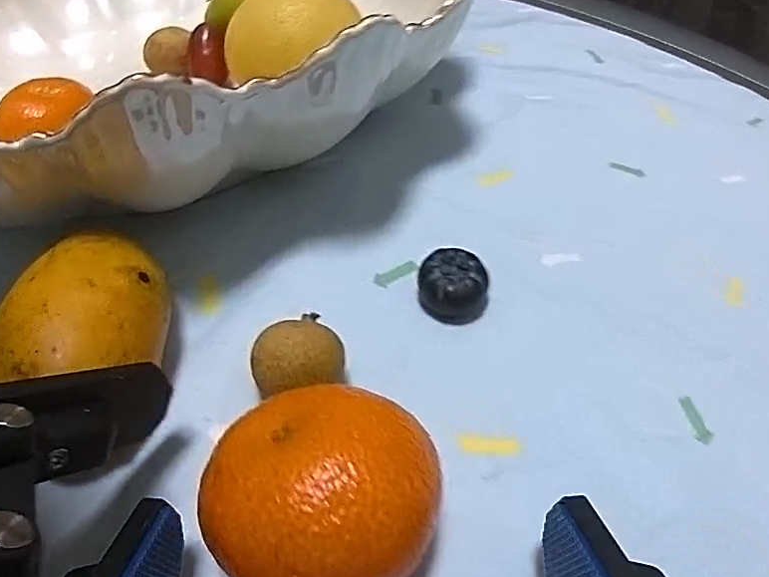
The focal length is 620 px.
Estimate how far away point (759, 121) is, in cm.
26.0
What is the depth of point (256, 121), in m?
0.157
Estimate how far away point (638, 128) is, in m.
0.246
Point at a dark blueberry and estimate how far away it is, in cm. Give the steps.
Position in the image: (453, 284)
Edges: (452, 247), (452, 325)
Size in pixels = 325 - 247 = 78 px
True size ~ 2.3 cm
Depth = focal length * true size / size in pixels = 620 * 2.3 / 78 = 18.3 cm
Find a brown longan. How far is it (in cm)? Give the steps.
Position in the image: (299, 359)
Edges: (250, 365), (342, 344)
Size in pixels = sqrt((342 - 250)**2 + (365 - 344)**2) = 94 px
True size ~ 2.3 cm
Depth = focal length * true size / size in pixels = 620 * 2.3 / 94 = 15.2 cm
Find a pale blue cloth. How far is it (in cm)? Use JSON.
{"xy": [702, 274], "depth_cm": 18.5}
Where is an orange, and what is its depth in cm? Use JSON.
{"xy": [319, 508], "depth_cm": 9.9}
